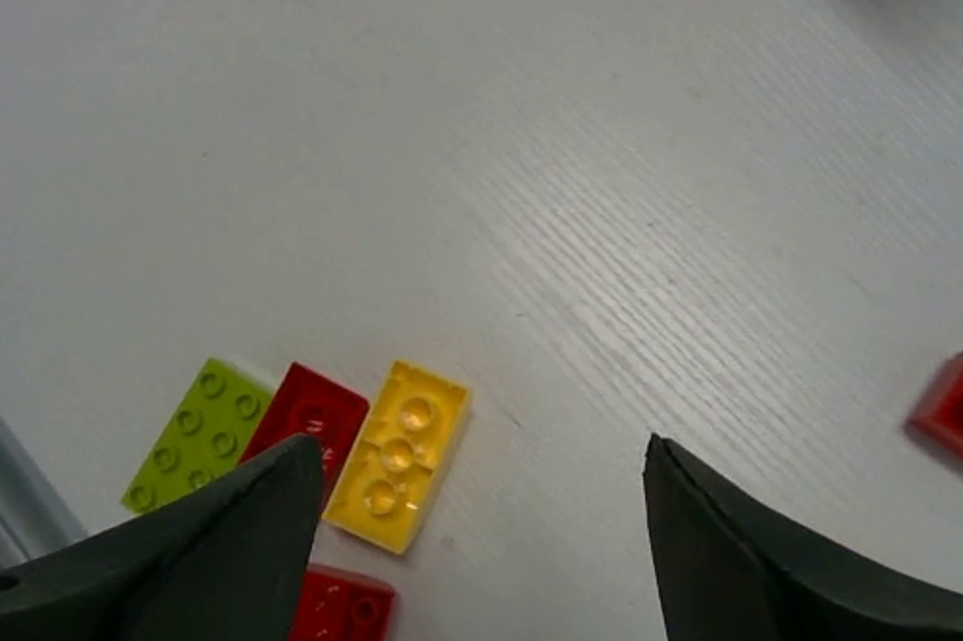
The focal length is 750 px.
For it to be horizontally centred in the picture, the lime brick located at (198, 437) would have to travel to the right.
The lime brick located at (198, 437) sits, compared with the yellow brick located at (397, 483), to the left in the photo.
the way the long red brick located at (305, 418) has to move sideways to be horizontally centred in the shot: right.
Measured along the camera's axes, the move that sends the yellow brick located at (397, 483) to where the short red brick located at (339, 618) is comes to 2.0 centimeters to the left, 4.8 centimeters down and 0.3 centimeters back.
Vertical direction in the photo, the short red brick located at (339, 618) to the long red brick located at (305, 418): up.
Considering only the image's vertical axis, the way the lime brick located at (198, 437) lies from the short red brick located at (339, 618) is up.
